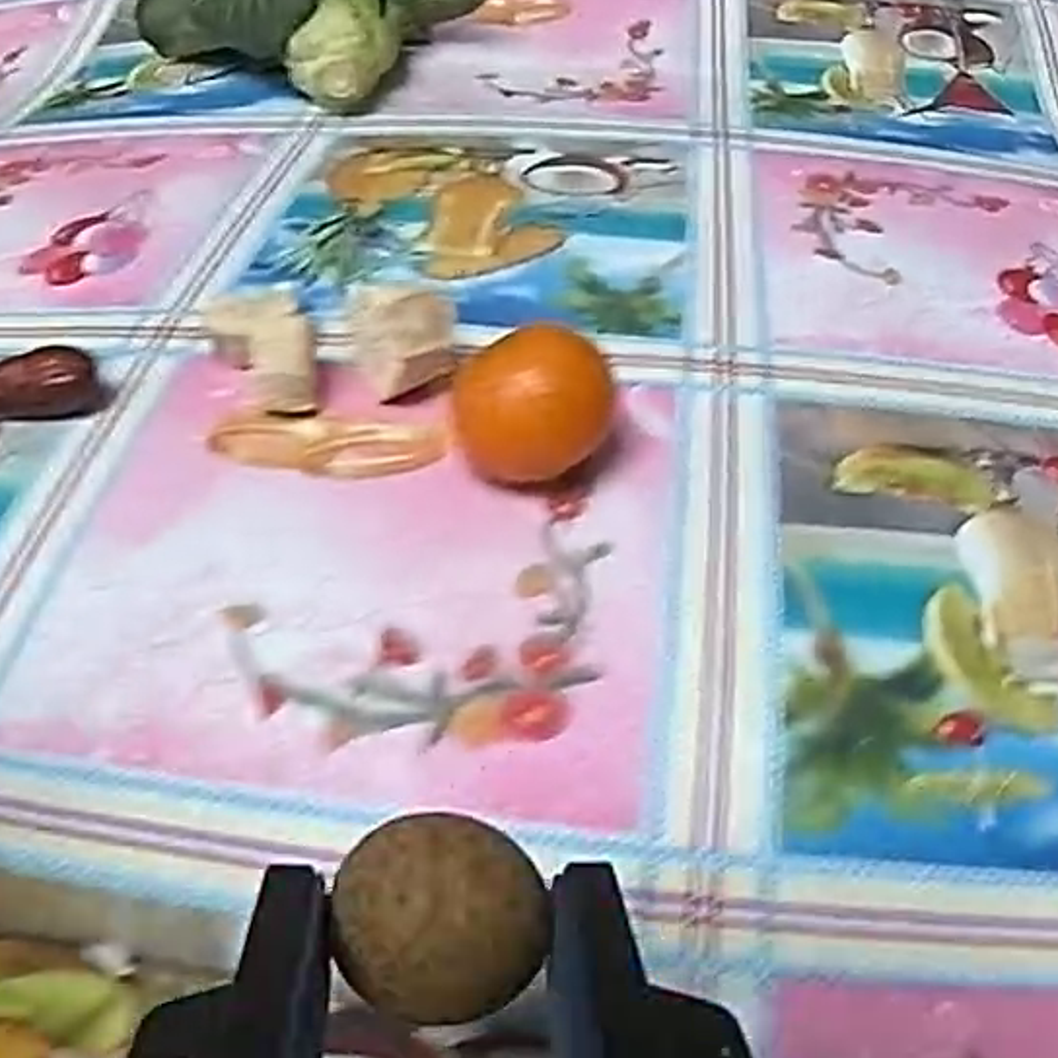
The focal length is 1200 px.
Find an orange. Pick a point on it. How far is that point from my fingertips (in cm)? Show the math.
Where the fingertips would meet: pixel (436, 934), depth ≈ 12.9 cm
Orange: pixel (533, 405), depth ≈ 23.6 cm
Ahead = object depth - fingertip depth = 23.6 - 12.9 = 10.7 cm
Right of the fingertips ≈ 2.0 cm
Down from the fingertips ≈ -7.6 cm
Distance = √(ahead² + right² + down²) = √(10.7² + 2.0² + (-7.6)²) = 13.3 cm
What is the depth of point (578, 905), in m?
0.106
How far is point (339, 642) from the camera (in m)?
0.226
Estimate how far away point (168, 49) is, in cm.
46.4
